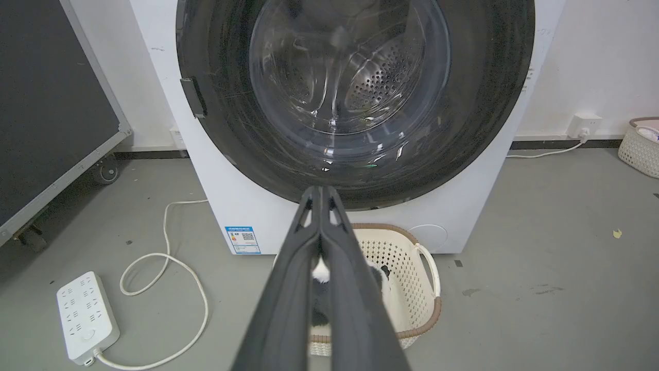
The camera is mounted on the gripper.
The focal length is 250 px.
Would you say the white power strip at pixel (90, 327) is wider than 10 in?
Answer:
No
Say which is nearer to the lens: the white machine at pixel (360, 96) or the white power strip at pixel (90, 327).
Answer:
The white machine
